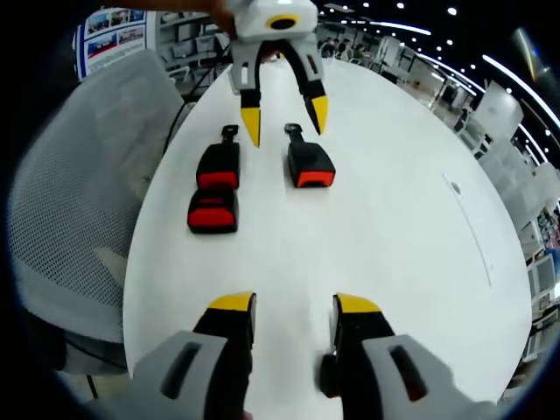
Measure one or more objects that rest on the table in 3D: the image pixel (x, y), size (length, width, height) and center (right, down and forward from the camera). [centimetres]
black seat belt buckle: [210, 211]; [4.8, 4.0, 3.1]; [-6.4, 0.4, 17.6] cm

